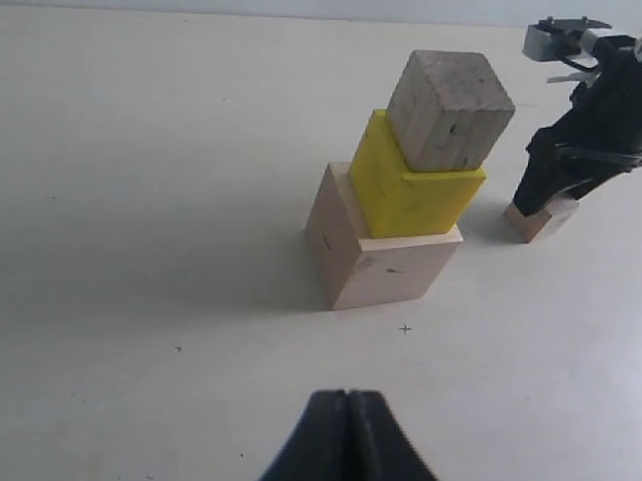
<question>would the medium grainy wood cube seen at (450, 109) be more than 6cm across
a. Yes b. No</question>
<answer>a</answer>
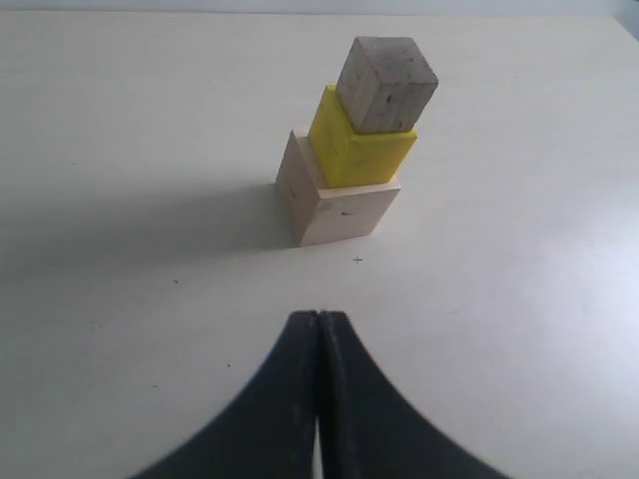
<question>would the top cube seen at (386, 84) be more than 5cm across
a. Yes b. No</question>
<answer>a</answer>
